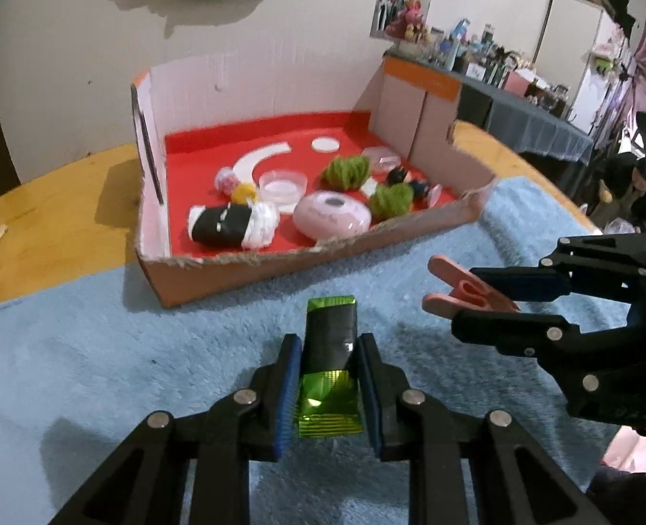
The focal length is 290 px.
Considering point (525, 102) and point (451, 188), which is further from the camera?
point (525, 102)

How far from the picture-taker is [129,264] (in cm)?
18.1

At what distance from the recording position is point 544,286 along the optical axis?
0.380 ft

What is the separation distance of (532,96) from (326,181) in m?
1.660

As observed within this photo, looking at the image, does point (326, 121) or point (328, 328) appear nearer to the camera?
point (328, 328)

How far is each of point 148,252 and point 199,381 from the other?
0.077 m

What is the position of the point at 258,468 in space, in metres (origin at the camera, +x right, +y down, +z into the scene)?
(-0.031, 0.096, 0.109)

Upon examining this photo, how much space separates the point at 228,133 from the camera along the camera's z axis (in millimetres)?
291

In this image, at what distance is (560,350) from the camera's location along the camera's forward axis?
7.7 centimetres

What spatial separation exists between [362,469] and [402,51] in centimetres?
149.8

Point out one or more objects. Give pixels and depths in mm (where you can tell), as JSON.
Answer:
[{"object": "red-floored cardboard box", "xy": [280, 267], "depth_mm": 172}, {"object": "wooden table", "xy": [43, 205]}, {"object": "blue towel", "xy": [138, 367], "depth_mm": 133}, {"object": "small doll", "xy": [417, 185], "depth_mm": 236}, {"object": "peg", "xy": [451, 272], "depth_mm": 135}, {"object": "pink round case", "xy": [330, 214], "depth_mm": 185}]

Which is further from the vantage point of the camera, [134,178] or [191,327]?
[134,178]

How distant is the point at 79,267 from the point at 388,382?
0.783 feet

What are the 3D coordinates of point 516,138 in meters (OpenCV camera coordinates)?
(0.723, -0.473, 0.845)

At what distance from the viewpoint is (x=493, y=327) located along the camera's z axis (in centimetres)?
10.4

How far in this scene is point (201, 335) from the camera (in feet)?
0.501

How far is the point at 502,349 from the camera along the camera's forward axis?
101 mm

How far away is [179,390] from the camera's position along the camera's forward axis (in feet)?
0.423
